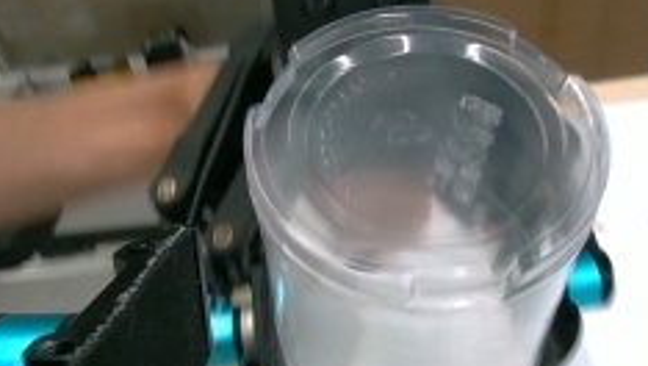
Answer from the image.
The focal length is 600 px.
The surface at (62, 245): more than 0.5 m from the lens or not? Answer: Yes.
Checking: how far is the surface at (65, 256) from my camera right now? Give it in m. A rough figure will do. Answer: 1.33 m.
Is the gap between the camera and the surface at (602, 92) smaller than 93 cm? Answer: Yes.
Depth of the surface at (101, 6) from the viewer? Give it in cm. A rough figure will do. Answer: 216 cm.
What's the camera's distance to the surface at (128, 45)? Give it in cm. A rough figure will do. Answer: 223 cm.
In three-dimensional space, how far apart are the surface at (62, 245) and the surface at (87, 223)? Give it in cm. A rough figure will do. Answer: 8 cm.
